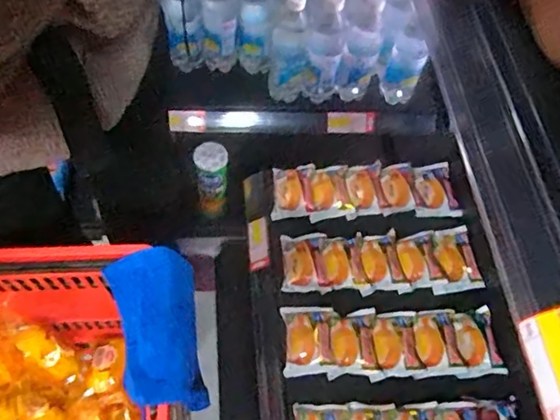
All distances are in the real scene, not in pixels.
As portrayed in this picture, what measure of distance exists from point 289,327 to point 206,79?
0.526 m

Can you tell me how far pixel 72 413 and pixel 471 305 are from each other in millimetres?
592

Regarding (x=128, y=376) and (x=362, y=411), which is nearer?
(x=128, y=376)

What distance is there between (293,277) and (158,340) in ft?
1.200

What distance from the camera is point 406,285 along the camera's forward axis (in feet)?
2.816

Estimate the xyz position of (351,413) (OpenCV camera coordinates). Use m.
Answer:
(0.099, 0.280, 0.757)

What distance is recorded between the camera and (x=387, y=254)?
2.841ft

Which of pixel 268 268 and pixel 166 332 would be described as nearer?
pixel 166 332

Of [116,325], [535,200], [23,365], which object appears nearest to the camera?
[535,200]

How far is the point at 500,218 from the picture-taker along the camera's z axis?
0.313 meters

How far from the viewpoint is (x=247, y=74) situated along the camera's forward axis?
1046 millimetres

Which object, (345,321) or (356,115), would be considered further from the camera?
(356,115)

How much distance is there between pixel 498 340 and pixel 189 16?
734 mm

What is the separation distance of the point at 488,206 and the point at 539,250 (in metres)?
0.041

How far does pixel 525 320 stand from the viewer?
0.933ft

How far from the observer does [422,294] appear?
2.853 feet

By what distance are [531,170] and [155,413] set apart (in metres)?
0.373

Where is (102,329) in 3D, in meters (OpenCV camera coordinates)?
(-0.233, 0.157, 0.720)

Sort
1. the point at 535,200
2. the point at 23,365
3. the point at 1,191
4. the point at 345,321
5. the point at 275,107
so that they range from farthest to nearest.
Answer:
1. the point at 1,191
2. the point at 275,107
3. the point at 345,321
4. the point at 23,365
5. the point at 535,200

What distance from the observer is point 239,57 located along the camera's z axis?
1.044m

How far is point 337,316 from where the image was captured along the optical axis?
0.822 metres

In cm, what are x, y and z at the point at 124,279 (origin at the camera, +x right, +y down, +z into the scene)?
(-14.8, 6.6, 52.1)

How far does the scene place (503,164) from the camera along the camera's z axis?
0.321m
